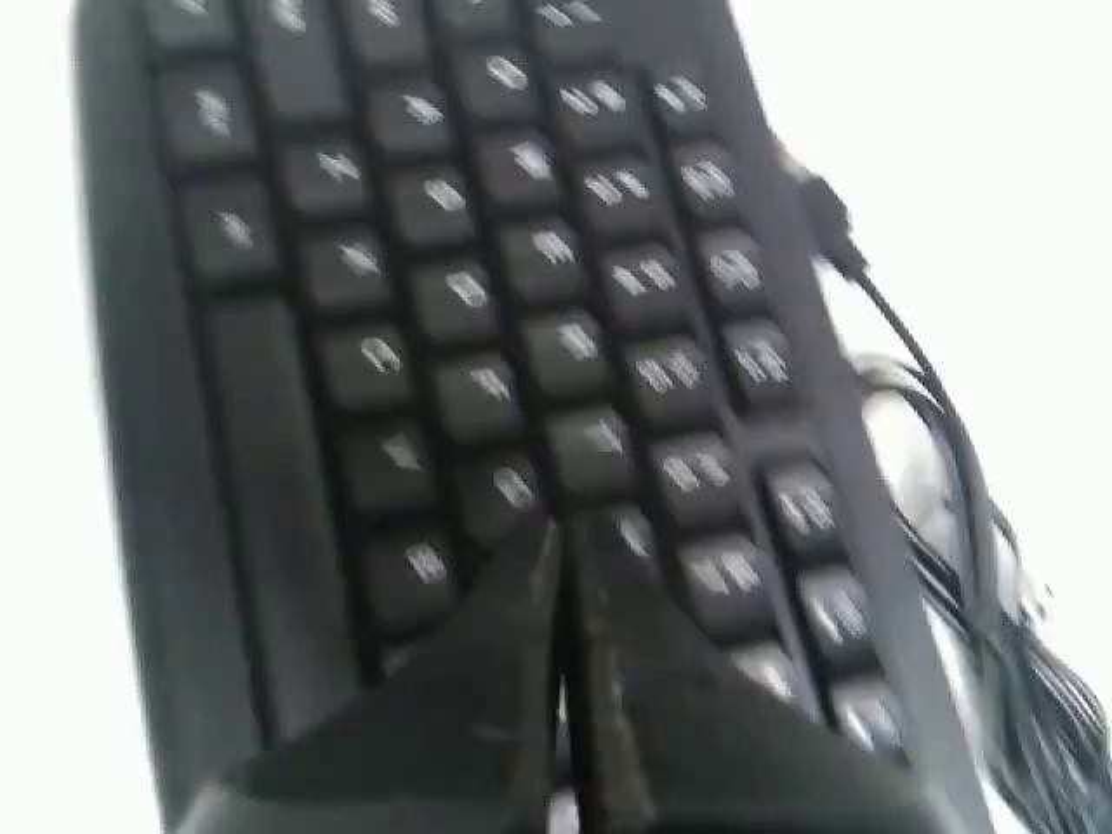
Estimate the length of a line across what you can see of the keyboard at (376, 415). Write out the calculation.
True span ≈ 14.3 cm
Endpoints: (108, 415), (859, 415)
Apparent span = 859 − 108 = 751 px
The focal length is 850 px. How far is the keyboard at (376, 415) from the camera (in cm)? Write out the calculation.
Depth = focal length × true span / apparent span = 850 × 14.3 / 751 = 16.2 cm
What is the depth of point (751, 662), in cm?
15.5
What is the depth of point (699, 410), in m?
0.165
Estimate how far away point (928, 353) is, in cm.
20.1
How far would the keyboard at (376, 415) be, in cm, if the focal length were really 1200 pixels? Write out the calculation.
Depth = focal length × true span / apparent span = 1200 × 14.3 / 751 = 22.8 cm
